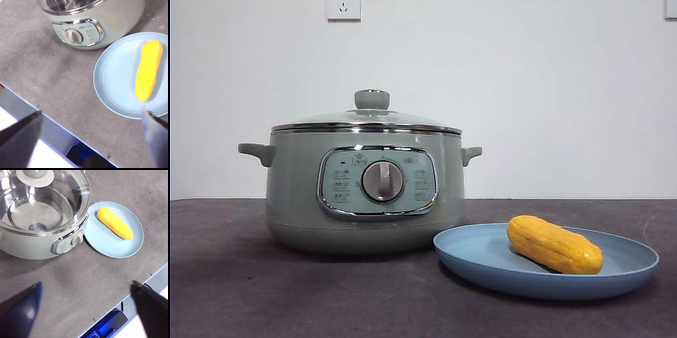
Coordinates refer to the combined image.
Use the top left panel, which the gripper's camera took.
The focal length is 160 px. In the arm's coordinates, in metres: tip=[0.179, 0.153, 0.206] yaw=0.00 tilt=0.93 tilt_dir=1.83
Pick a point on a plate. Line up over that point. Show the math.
Plate: at (115, 77)
Where the gripper would land: (125, 146)
Offset right in the image ≈ -0.009 m
Offset up in the image ≈ 0.148 m
Image right, in the arm's axes = (cos(yaw), sin(yaw)) = (cos(0.00), sin(0.00)) = (1.000, 0.000)
Image up, in the arm's axes = (-sin(yaw), cos(yaw)) = (0.000, 1.000)
Move = offset right * image right + offset up * image up = -0.009 * (1.000, 0.000) + 0.148 * (0.000, 1.000) = (-0.009, 0.148) m
Goal = tip + move = (0.179, 0.153) + (-0.009, 0.148) = (0.170, 0.301) m
Length of the move = sqrt((-0.009)^2 + 0.148^2) = 0.148 m
Lined up already (within 0.02 m)? 0.148 >= 0.02, so no
